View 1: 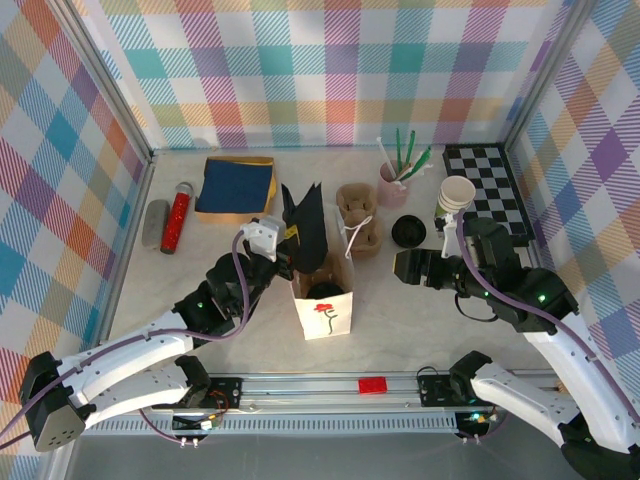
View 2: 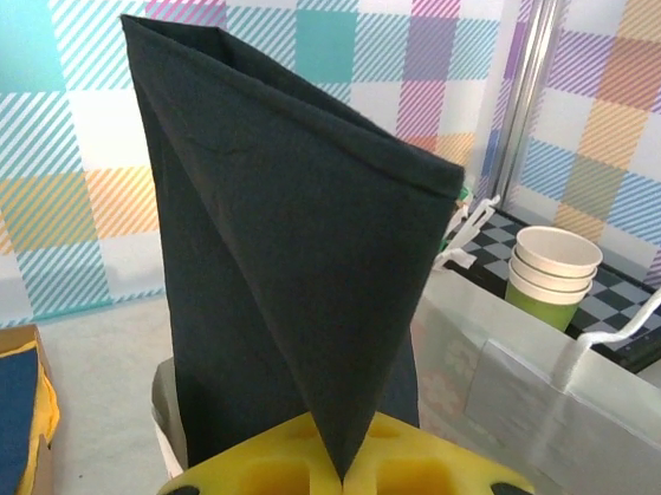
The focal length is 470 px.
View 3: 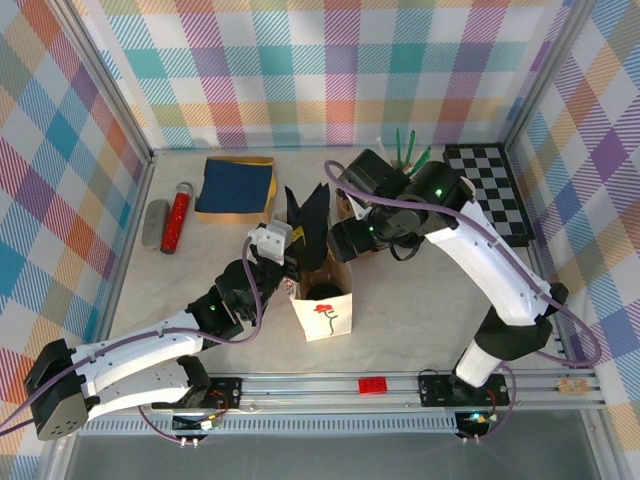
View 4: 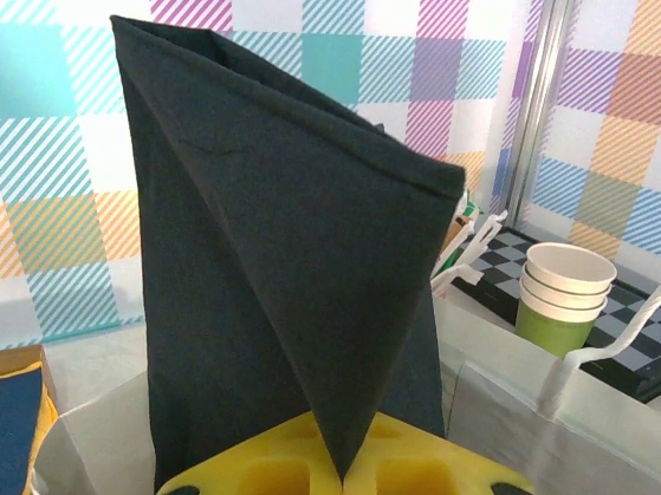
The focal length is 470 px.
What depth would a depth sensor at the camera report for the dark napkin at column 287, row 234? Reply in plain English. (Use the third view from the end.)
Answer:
Around 2.4 inches.
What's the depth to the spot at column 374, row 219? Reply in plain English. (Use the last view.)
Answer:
About 2.1 inches from the camera.
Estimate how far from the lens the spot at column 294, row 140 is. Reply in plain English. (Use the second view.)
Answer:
About 2.3 inches.
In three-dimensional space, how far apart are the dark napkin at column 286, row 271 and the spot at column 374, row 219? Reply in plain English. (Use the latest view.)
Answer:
The distance is about 0.6 inches.
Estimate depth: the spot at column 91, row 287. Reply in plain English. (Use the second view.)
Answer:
About 23.5 inches from the camera.
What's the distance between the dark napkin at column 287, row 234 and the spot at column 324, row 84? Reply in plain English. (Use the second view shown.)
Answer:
About 24.1 inches, straight-line.
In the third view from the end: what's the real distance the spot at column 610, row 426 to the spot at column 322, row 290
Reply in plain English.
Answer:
It's about 5.2 inches.
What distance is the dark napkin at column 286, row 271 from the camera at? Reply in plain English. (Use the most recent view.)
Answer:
The camera is 2.5 inches from the dark napkin at column 286, row 271.
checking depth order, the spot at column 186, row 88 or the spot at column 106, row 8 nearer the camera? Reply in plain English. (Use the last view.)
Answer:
The spot at column 186, row 88 sits closer.
